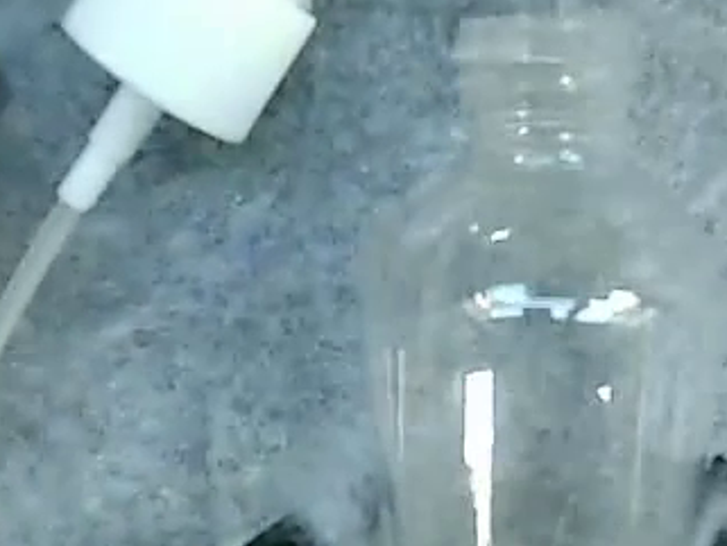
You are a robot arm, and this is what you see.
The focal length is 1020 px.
Q: So how far away from us is the surface at x=150, y=379 in this picture, in inches?
A: 6 inches
Q: Can you tell me whether the surface at x=603, y=232 or the surface at x=105, y=506 is closer to the camera?
A: the surface at x=603, y=232
Q: So how far away from us is the surface at x=182, y=146 in this picture, in inches?
A: 5 inches
